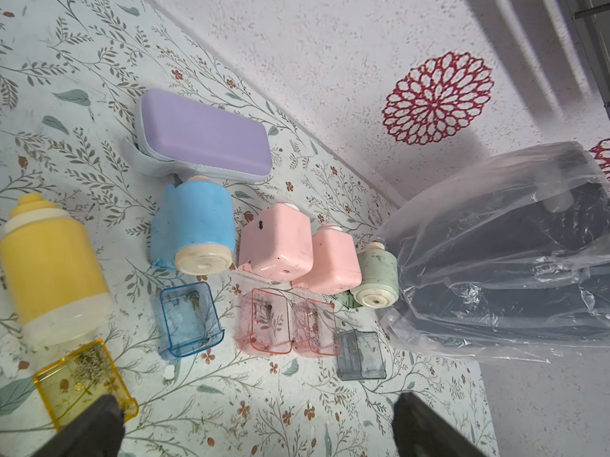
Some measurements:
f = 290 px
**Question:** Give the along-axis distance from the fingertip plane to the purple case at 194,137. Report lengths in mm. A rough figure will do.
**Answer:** 252 millimeters.

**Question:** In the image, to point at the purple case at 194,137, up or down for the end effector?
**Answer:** Up.

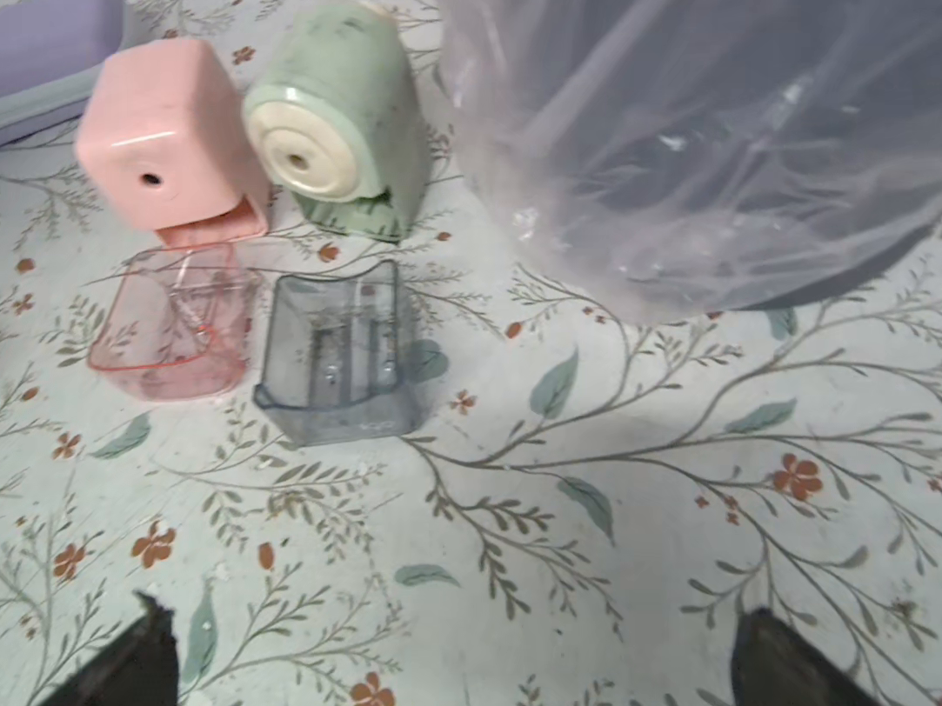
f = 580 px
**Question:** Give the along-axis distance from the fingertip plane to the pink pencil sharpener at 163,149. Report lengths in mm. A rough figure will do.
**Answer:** 184 millimeters.

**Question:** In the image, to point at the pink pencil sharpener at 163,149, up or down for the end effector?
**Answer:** Up.

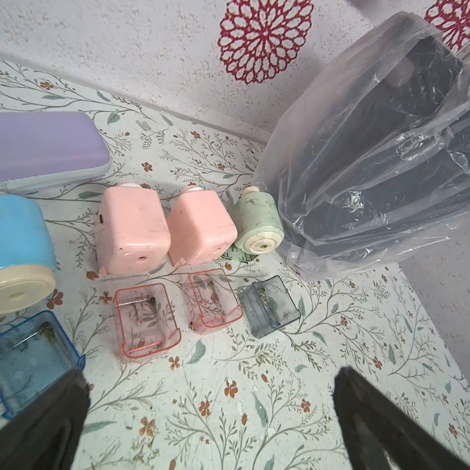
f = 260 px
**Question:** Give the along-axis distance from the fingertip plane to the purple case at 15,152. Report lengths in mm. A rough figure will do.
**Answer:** 188 millimeters.

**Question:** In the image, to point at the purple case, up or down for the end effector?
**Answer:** Up.

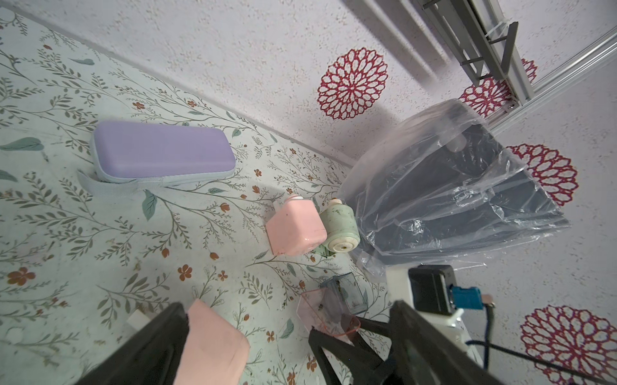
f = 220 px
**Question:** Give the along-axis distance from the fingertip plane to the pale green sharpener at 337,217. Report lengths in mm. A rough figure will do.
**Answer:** 229 millimeters.

